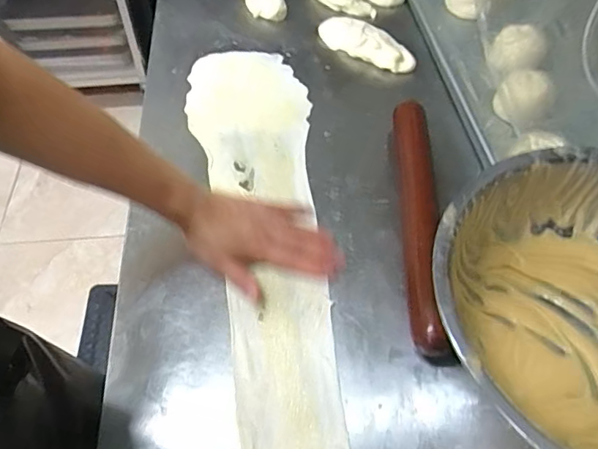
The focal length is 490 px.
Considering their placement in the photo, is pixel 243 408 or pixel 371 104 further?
pixel 371 104

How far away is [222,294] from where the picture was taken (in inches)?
19.55

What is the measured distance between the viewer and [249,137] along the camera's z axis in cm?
62.9

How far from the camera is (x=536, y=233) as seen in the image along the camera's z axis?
52.7 centimetres

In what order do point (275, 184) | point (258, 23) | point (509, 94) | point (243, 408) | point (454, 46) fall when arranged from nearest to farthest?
point (243, 408) → point (275, 184) → point (509, 94) → point (454, 46) → point (258, 23)

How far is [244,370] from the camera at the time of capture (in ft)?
1.473

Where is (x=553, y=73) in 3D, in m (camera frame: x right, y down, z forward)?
(0.315, -0.187, 0.625)

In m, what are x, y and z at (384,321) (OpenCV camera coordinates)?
(0.083, 0.094, 0.481)

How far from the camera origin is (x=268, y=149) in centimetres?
61.7

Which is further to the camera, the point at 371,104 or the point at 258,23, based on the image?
the point at 258,23

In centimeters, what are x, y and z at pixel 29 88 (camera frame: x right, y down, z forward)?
(-20.4, -10.3, 36.6)

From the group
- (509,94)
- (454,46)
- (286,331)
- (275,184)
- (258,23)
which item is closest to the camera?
(286,331)

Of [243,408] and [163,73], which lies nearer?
[243,408]

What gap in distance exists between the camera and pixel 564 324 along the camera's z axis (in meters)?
0.479

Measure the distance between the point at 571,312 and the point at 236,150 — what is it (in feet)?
1.330

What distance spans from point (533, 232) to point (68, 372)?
0.530 m

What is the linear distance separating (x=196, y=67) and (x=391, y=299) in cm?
45.8

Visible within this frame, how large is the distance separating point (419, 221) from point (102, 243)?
1302 mm

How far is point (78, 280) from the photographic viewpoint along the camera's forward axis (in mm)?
1506

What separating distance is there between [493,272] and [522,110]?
0.816 ft

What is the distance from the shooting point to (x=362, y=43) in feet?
2.381

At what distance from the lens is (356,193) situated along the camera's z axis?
1.906ft

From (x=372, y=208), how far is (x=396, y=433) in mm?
241
